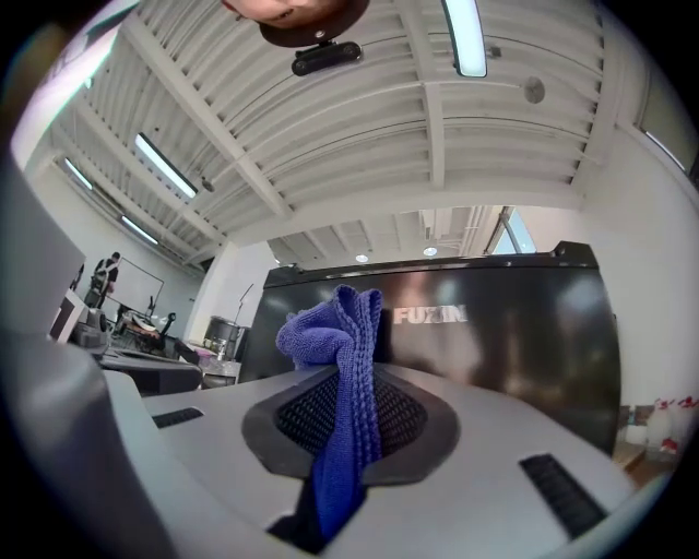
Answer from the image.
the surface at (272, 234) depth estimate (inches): 89
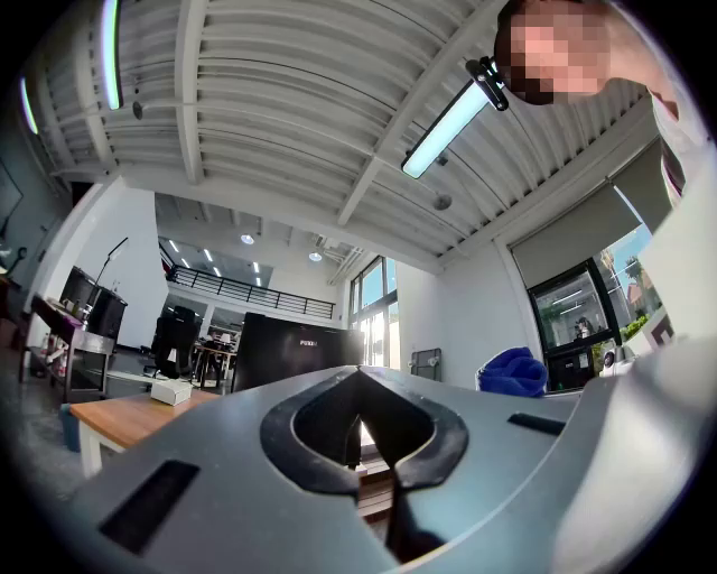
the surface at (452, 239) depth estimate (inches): 96
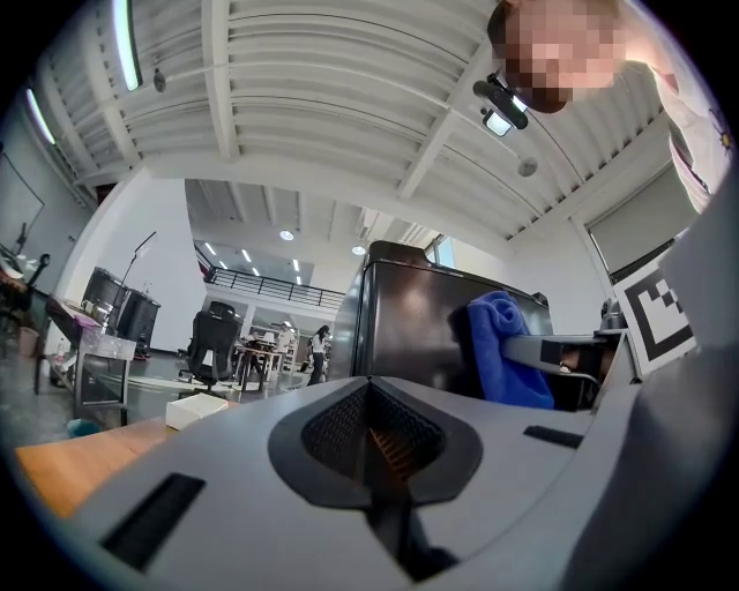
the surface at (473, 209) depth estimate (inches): 76
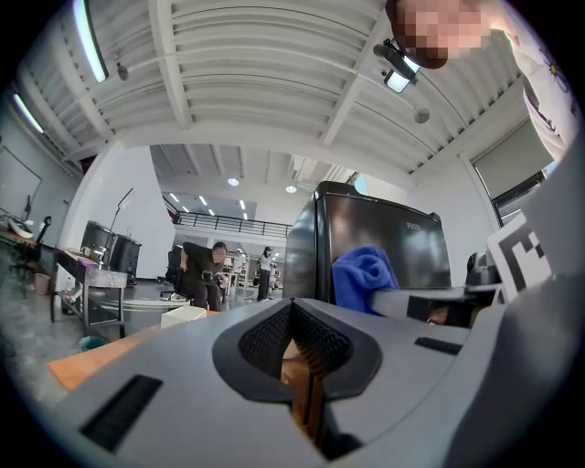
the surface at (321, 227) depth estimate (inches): 9
